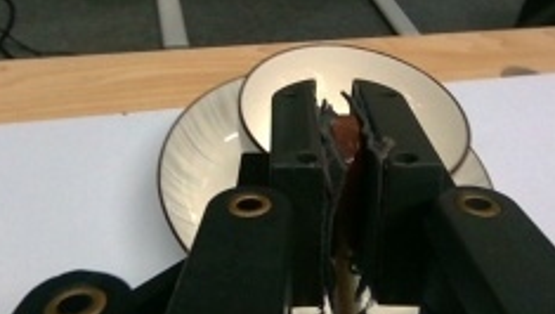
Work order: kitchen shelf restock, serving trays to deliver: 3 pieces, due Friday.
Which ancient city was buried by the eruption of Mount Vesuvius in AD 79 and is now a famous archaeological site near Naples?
The city was Pompeii.

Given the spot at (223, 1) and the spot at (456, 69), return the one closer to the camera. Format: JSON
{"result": "spot at (456, 69)"}

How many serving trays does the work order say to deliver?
The work order says to deliver 3 pieces.

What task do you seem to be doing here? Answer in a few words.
Handling or stacking dishes

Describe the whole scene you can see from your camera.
Two dark gripper jaws with brass-colored rings at their joints reach out over a white surface. Beyond them are two overlapping cream-colored round dishes with thin dark rims. A strip of light wood runs behind the white surface, with a darker grey area further back.

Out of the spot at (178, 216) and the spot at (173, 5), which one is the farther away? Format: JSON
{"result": "spot at (173, 5)"}

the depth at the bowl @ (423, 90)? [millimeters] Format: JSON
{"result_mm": 278}

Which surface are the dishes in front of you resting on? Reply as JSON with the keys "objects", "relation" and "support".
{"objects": "dishes", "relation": "on", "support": "white surface"}

